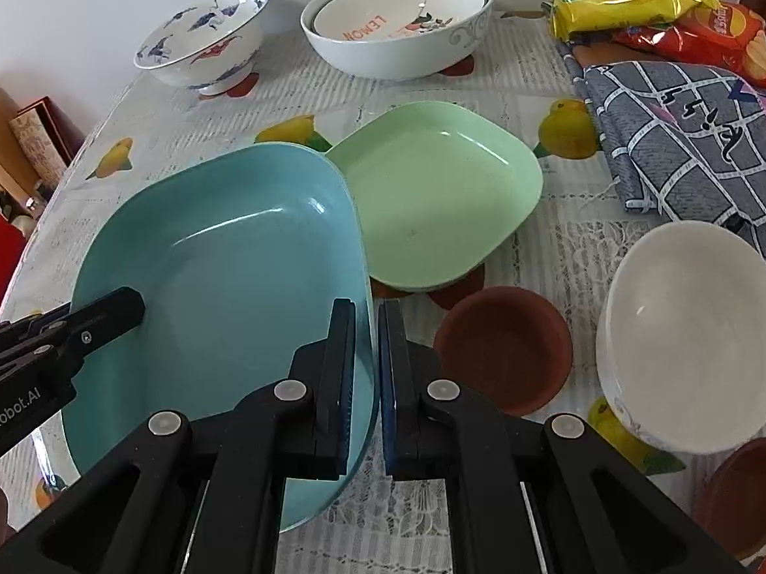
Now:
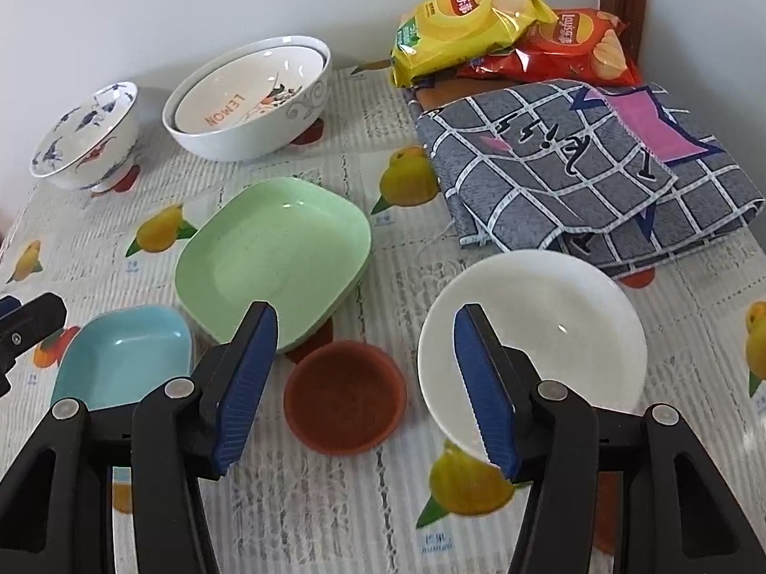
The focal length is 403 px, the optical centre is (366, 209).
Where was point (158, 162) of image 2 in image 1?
[282, 72]
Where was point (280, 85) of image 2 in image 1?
[427, 14]
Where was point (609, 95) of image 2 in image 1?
[758, 94]
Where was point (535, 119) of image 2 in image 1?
[697, 98]
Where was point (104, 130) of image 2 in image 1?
[223, 32]
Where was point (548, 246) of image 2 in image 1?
[723, 224]
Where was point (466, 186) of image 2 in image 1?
[640, 147]
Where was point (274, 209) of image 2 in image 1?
[428, 135]
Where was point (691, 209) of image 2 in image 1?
out of view
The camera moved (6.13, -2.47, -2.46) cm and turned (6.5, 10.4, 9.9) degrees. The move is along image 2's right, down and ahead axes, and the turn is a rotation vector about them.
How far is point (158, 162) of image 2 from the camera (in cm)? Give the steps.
Same point in image 1: (282, 72)
Lens distortion: too large to triangulate
Depth by eye ≈ 45.3 cm
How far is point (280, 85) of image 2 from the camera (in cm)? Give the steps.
Same point in image 1: (427, 14)
Lens distortion: too large to triangulate
Depth by eye ≈ 47.4 cm
